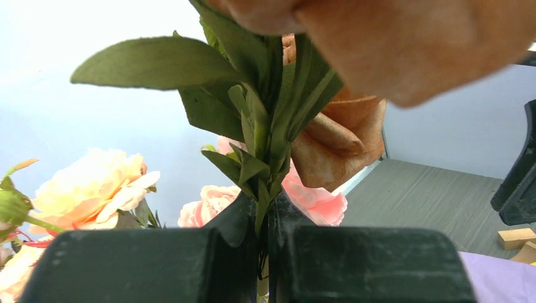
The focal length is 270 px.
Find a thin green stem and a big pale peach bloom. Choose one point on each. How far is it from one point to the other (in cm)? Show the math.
Thin green stem: at (32, 220), depth ≈ 13.2 cm
Big pale peach bloom: at (101, 186), depth ≈ 15.9 cm
Gap in the image plane ≈ 2.2 cm
Depth gap = 15.9 - 13.2 = 2.7 cm
Distance = √(gap in the image plane² + depth gap²) = √(2.2² + 2.7²) = 3.5 cm
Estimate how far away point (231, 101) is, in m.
0.095
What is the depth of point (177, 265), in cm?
3.2
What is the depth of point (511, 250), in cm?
49.7
